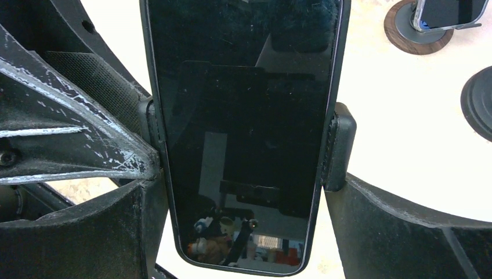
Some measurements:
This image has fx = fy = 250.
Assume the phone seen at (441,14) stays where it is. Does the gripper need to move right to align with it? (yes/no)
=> Yes.
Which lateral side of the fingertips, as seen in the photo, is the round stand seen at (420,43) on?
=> Right.
